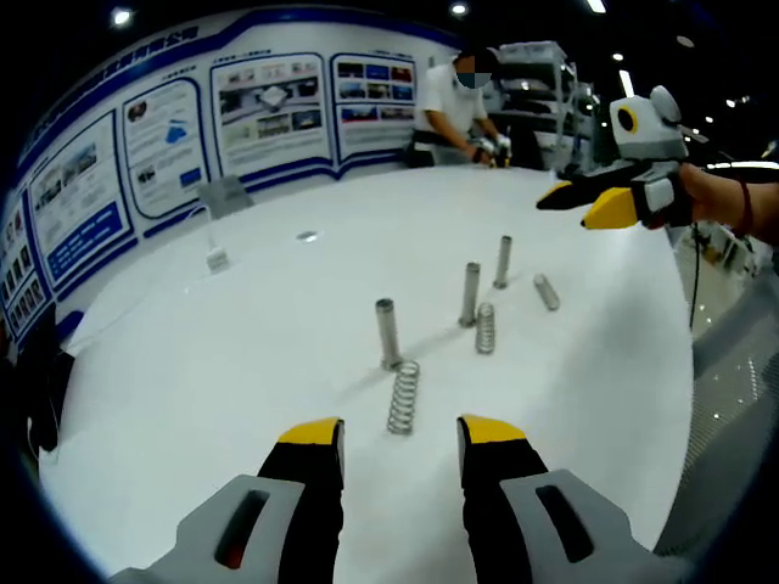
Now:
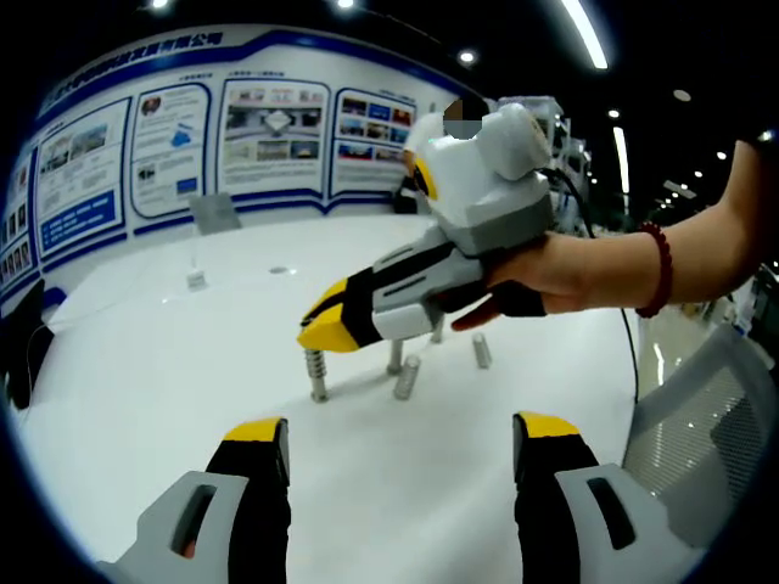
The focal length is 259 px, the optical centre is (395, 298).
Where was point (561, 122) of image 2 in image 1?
[566, 65]
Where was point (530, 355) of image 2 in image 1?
[591, 296]
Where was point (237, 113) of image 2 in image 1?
[230, 97]
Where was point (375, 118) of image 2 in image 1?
[374, 78]
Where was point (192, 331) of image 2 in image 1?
[223, 314]
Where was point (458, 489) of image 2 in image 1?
[559, 446]
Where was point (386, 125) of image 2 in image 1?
[386, 84]
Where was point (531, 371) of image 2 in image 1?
[596, 312]
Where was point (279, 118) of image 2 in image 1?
[274, 93]
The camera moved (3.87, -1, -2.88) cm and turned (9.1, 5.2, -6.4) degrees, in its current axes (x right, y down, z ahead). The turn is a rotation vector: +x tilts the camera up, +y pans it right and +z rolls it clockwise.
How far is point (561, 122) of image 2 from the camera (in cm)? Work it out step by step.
Match in image 1: (566, 65)
Lens distortion: too large to triangulate
Estimated depth: about 166.0 cm
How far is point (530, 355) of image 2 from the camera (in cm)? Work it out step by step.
Match in image 1: (591, 296)
Lens distortion: too large to triangulate
Estimated depth: about 29.1 cm
